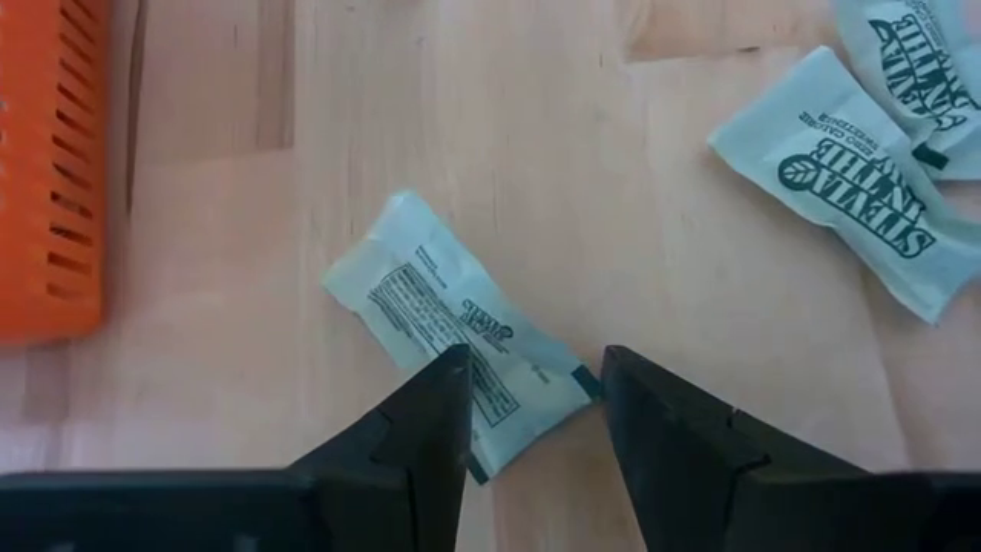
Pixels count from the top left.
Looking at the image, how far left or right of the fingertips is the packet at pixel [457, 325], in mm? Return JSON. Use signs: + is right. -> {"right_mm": -18}
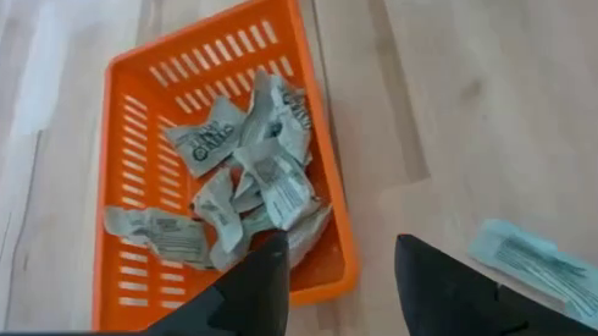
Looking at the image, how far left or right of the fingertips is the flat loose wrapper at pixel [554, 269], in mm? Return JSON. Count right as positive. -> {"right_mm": 91}
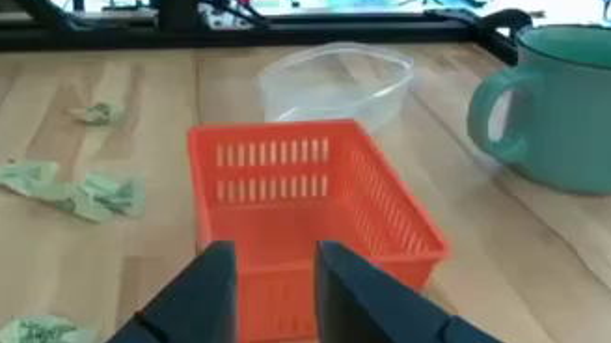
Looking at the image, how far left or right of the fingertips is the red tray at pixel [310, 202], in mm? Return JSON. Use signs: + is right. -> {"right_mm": 42}
